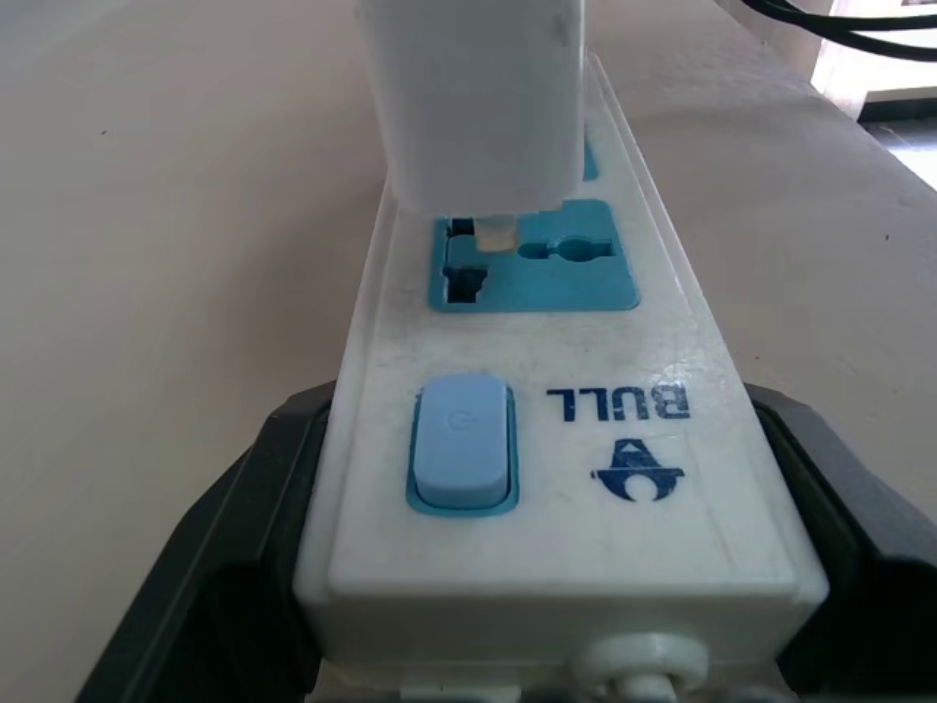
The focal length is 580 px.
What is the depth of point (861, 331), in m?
0.128
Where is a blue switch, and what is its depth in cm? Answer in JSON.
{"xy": [464, 444], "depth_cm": 6.6}
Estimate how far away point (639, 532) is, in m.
0.061
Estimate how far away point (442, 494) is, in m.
0.062
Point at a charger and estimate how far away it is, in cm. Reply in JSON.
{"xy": [476, 103], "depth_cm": 6.5}
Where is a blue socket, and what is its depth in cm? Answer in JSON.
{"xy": [535, 264], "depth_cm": 9.4}
